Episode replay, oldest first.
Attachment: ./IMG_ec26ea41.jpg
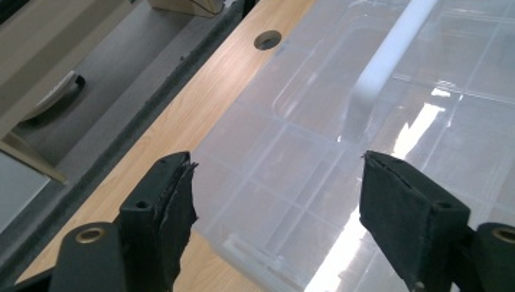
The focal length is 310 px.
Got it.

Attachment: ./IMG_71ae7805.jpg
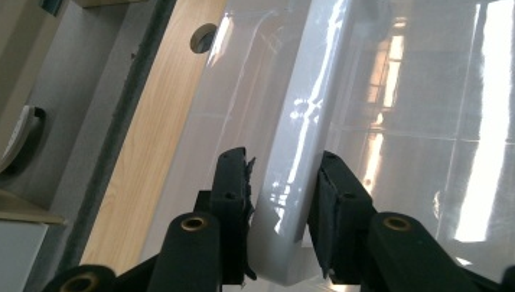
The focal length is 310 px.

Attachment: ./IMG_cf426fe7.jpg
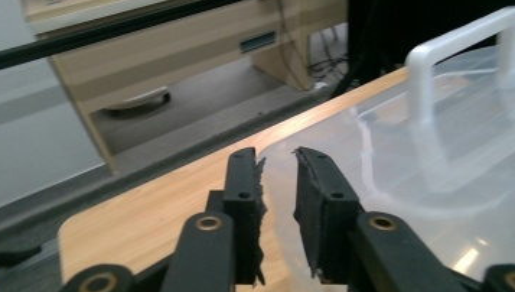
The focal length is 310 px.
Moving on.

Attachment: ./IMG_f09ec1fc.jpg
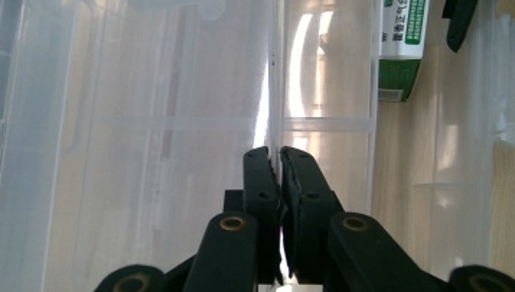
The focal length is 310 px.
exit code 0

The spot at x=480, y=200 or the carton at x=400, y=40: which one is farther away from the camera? the spot at x=480, y=200
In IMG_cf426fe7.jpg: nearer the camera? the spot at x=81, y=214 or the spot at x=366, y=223 the spot at x=366, y=223
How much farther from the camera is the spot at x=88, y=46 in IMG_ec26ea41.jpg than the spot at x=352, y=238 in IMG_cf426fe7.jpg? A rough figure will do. 1.2 metres
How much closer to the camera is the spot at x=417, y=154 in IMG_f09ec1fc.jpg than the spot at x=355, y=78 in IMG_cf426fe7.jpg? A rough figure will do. 1.3 metres
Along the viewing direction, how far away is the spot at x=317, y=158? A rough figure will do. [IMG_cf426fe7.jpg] 0.1 metres
